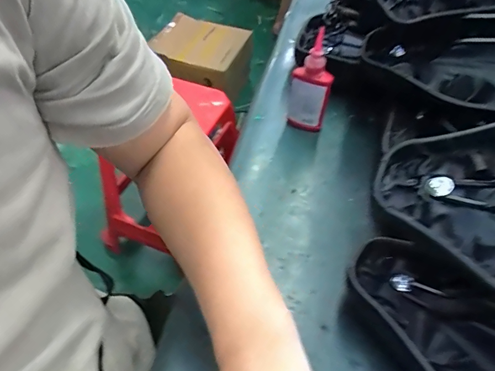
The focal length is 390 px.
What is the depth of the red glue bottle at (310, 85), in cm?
56.0
